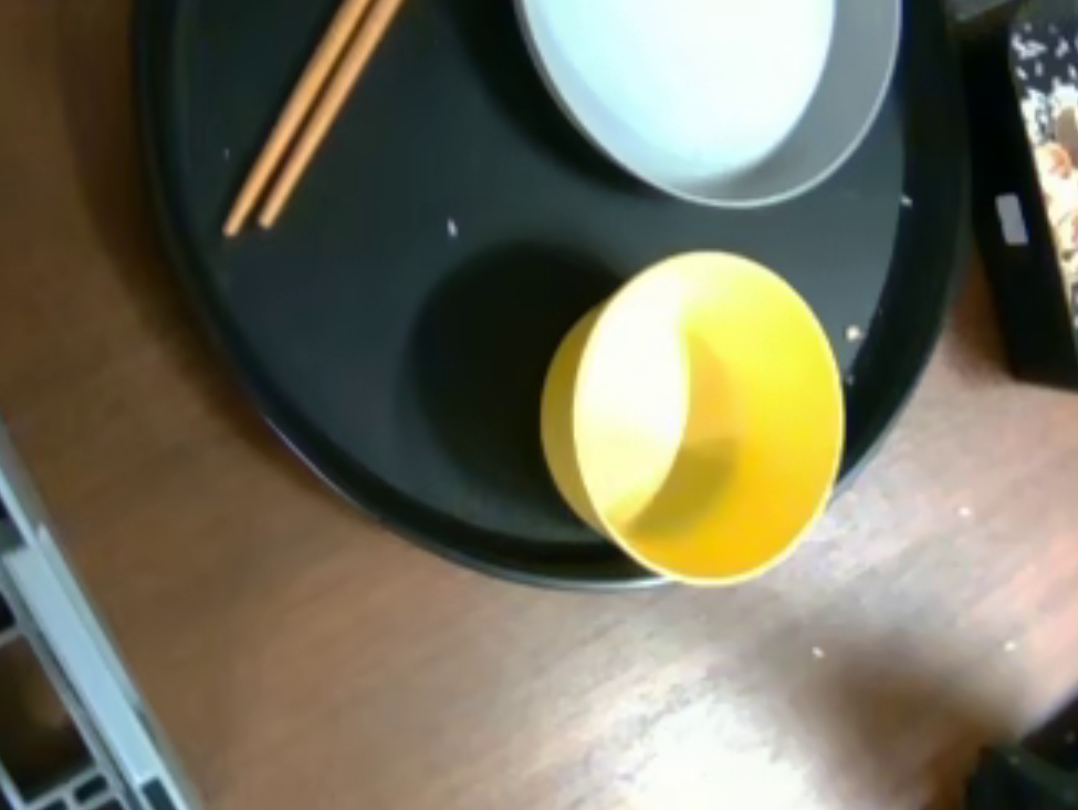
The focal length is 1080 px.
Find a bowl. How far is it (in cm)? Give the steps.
Location: (694, 409)
Edge pixels: (606, 537), (795, 293)
Size in pixels = sqrt((795 - 606)^2 + (537 - 293)^2) = 309 px
Real size ≈ 11.8 cm
Distance = focal length * real size / size in pixels = 1080 * 11.8 / 309 = 41.2 cm
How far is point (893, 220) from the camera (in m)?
0.49
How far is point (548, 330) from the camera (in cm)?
41.8
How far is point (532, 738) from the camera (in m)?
0.42
